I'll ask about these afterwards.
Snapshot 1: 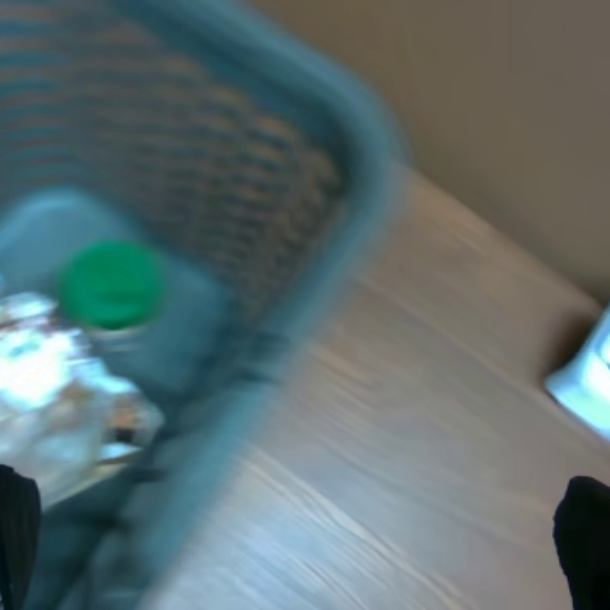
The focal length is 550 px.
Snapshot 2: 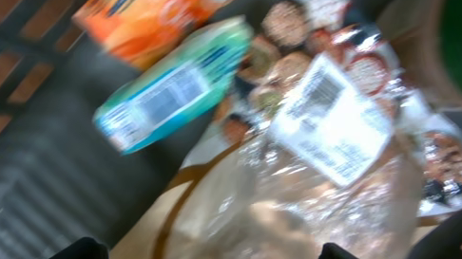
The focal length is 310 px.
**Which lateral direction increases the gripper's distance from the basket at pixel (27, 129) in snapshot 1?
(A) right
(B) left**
(A) right

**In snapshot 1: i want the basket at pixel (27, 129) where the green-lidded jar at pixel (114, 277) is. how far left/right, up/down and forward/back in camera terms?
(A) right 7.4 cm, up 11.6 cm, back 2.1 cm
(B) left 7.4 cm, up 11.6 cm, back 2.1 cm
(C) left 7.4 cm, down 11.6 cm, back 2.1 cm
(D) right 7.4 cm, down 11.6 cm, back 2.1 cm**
(D) right 7.4 cm, down 11.6 cm, back 2.1 cm

